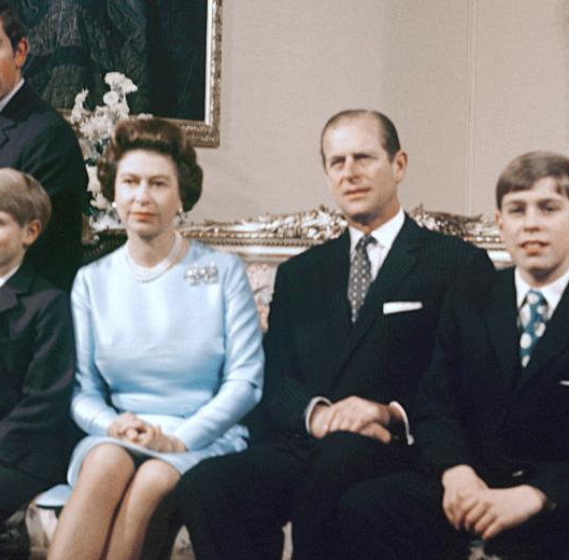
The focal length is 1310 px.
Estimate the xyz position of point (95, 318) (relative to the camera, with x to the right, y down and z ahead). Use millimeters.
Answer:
(-482, 97, 3347)

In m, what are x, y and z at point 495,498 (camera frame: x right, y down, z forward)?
(0.44, 0.46, 2.74)

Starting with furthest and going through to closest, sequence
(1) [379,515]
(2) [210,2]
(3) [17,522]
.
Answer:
1. (2) [210,2]
2. (3) [17,522]
3. (1) [379,515]

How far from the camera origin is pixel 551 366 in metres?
2.90

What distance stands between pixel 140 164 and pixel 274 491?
877mm

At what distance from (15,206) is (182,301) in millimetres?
515

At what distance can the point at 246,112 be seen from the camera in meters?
6.22

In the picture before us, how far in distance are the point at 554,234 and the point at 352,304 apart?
1.96 ft

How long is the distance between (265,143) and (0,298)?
3.07 metres

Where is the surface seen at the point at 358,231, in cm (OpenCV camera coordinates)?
(19, -13, 335)

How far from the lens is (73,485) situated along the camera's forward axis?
3180mm

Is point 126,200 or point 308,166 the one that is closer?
point 126,200

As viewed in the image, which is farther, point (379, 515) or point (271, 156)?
point (271, 156)

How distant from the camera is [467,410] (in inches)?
119

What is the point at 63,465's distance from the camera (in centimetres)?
329

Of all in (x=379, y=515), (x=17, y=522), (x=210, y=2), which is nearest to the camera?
(x=379, y=515)

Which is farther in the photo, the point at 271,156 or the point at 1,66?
the point at 271,156

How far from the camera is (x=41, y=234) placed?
3616 millimetres

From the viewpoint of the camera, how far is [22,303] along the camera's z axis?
133 inches

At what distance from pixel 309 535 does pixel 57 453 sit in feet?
2.41

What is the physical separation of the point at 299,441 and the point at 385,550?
49 cm

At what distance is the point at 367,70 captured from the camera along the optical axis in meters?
6.64

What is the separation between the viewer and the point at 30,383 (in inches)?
131
